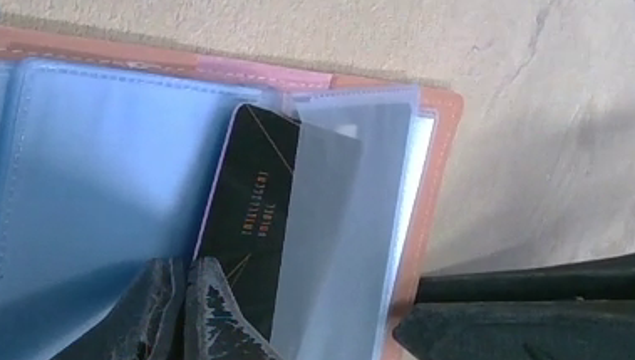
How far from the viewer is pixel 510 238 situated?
0.282m

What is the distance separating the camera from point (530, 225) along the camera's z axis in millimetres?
290

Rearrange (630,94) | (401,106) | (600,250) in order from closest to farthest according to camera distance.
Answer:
(401,106)
(630,94)
(600,250)

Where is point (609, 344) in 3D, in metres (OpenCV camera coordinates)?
(0.076, 0.043, 0.203)

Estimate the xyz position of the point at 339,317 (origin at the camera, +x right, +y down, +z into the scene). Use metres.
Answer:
(0.005, 0.038, 0.205)

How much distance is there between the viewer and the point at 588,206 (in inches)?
12.72

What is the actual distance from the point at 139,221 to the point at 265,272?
3.9 cm

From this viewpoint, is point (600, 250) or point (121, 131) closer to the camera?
point (121, 131)

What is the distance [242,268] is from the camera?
16.6 centimetres

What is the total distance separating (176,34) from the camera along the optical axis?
5.90 inches

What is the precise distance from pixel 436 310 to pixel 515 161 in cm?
7.7

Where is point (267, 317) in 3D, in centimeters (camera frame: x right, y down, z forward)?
(-1.3, 3.3, 17.6)

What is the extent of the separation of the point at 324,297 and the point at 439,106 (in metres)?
0.069

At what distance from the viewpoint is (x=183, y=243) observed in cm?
15.6

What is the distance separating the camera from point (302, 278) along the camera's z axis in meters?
0.188

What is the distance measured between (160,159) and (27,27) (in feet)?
0.122

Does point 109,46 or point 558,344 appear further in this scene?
point 558,344

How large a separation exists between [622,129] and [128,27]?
24.6 centimetres

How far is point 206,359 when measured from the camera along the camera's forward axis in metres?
0.090

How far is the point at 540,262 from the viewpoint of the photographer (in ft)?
1.004

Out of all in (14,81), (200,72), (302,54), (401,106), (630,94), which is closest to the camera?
(14,81)

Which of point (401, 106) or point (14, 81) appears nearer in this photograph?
point (14, 81)

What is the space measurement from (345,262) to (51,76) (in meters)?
0.103
